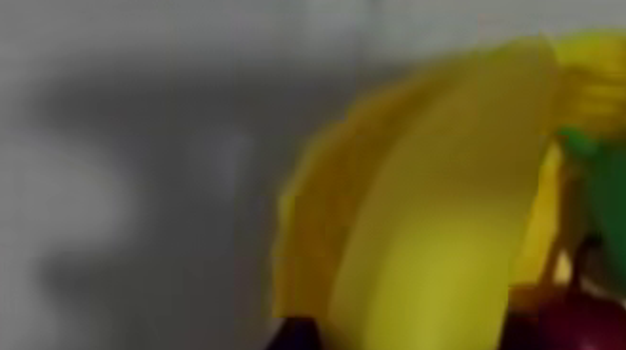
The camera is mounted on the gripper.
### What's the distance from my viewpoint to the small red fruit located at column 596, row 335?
Approx. 24.7 centimetres

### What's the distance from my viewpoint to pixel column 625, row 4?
Approx. 28.8 centimetres

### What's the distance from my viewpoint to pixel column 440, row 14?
Approx. 30.9 centimetres

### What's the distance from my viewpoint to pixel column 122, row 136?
Approx. 34.8 centimetres

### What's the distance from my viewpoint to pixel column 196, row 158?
Approx. 33.7 centimetres

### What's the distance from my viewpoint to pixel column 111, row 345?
Approx. 34.7 centimetres

